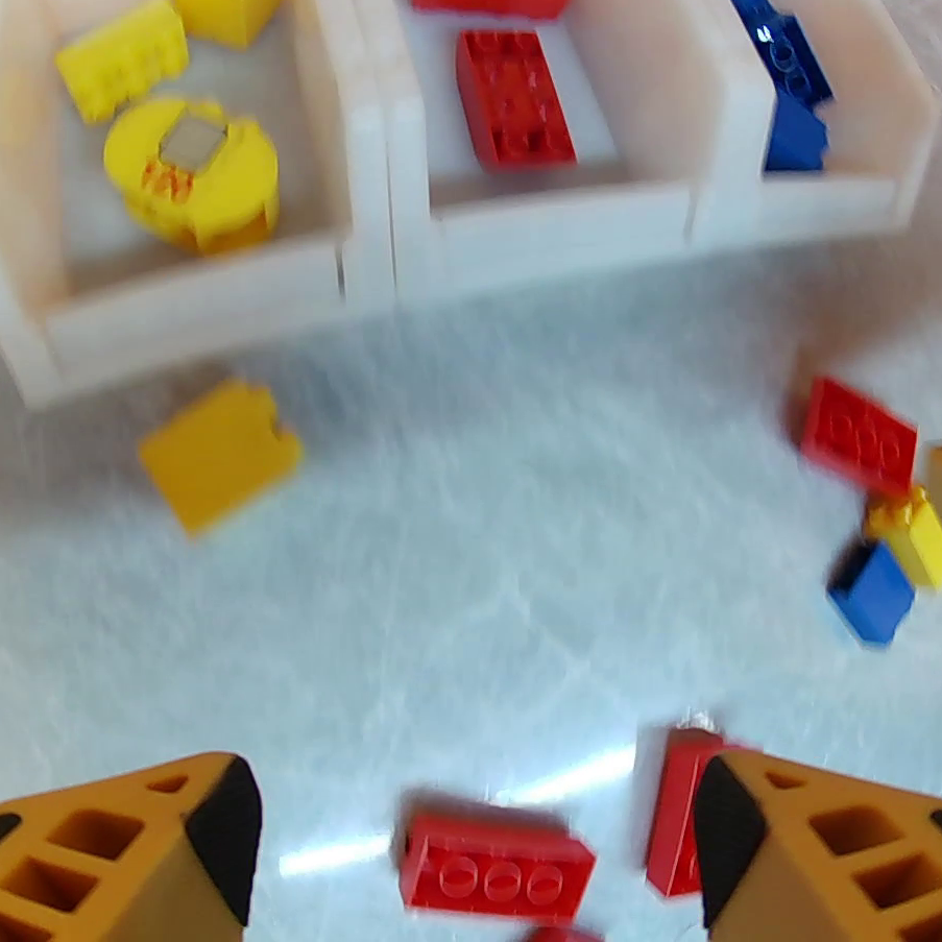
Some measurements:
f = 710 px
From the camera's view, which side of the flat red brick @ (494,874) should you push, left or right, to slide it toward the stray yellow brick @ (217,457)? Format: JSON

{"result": "right"}

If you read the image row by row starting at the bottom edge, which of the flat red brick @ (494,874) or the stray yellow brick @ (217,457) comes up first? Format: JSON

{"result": "the flat red brick"}

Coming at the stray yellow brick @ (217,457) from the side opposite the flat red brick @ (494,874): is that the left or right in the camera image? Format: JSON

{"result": "left"}

